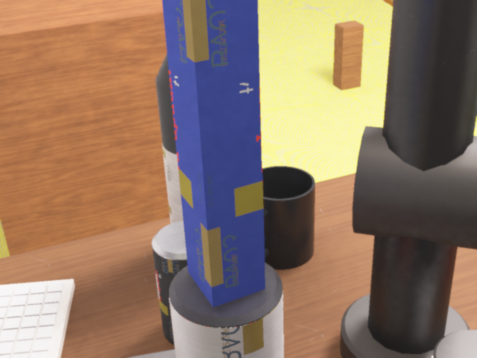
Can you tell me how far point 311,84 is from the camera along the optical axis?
3.563 meters

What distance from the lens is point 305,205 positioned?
0.771 metres

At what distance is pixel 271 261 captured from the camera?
799 millimetres

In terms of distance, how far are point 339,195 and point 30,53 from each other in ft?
4.001

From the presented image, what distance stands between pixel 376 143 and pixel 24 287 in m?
0.449

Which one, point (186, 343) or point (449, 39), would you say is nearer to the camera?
point (186, 343)

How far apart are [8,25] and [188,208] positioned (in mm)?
1657

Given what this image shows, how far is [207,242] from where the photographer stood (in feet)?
1.263

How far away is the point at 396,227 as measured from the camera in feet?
1.815

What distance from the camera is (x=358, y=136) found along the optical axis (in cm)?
298.6

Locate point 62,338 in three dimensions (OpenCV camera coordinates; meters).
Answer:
(-0.186, 0.169, 0.700)

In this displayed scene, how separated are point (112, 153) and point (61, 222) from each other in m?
0.282

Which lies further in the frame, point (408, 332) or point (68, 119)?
point (68, 119)

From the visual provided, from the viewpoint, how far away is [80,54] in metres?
1.908

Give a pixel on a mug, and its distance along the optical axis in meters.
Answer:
(288, 216), 0.766 meters

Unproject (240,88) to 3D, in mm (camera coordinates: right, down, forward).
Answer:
(1, -48, 349)

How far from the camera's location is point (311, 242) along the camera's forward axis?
80.8cm

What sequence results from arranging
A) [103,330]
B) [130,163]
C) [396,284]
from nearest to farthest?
[396,284]
[103,330]
[130,163]
